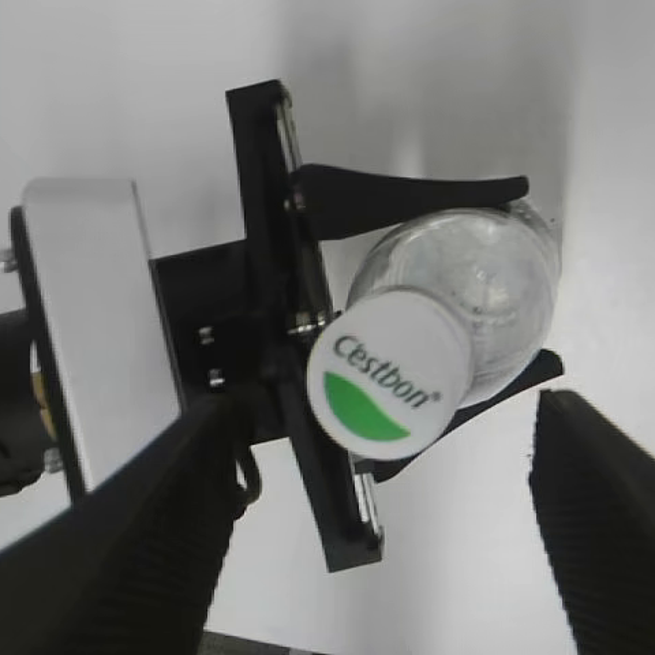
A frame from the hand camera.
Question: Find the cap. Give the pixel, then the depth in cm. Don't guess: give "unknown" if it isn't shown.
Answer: <385, 385>, 13 cm

